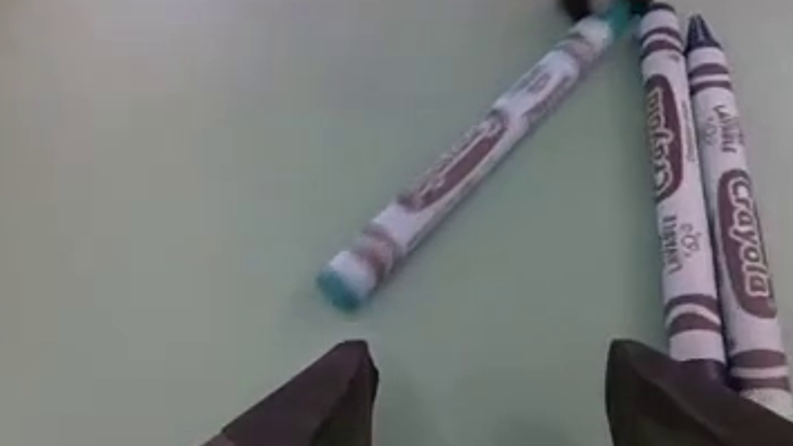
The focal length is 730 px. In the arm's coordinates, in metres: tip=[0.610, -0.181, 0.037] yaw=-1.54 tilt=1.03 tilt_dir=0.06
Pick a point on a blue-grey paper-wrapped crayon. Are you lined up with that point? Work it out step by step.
Blue-grey paper-wrapped crayon: at (758, 359)
Spot straight below the gripper: (489, 401)
Error right in the image ≈ 0.041 m
Error up in the image ≈ 0.003 m
Image right, in the arm's axes = (cos(yaw), sin(yaw)) = (cos(-1.54), sin(-1.54)) = (0.031, -1.000)
Image up, in the arm's axes = (-sin(yaw), cos(yaw)) = (1.000, 0.031)
Move = error right × image right + error up × image up = 0.041 × (0.031, -1.000) + 0.003 × (1.000, 0.031) = (0.004, -0.041) m
New position = tip + move = (0.610, -0.181) + (0.004, -0.041) = (0.614, -0.222) m
Length of the move = √(0.004² + (-0.041)²) = 0.041 m
Lined up (within 0.02 m)? 0.041 ≥ 0.02, so no
